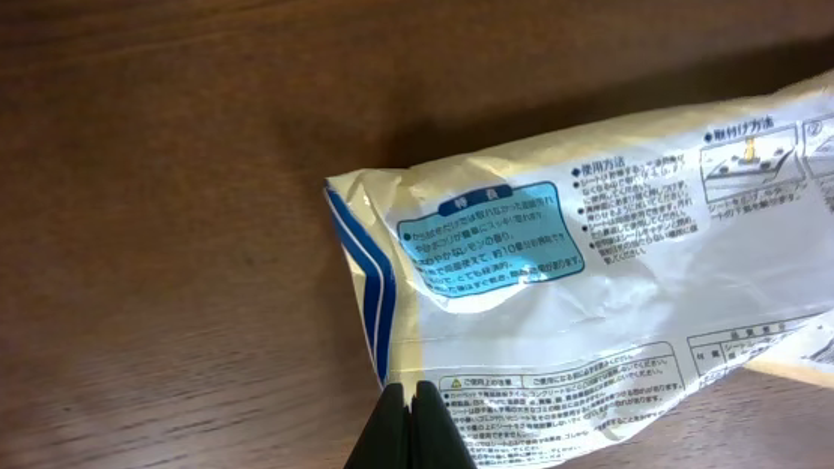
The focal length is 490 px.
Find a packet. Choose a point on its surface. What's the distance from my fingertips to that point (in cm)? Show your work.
Where the fingertips would meet: pixel (410, 408), depth ~ 9.5 cm
Packet: pixel (609, 265), depth ~ 16.5 cm
Ahead = object depth - fingertip depth = 16.5 - 9.5 = 7.0 cm
Right of the fingertips ~ 6.7 cm
Down from the fingertips ~ -2.4 cm
Total distance = sqrt(ahead**2 + right**2 + down**2) = sqrt(7.0**2 + 6.7**2 + (-2.4)**2) = 10.0 cm
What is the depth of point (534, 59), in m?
0.18
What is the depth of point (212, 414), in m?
0.21
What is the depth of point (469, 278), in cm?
16.2
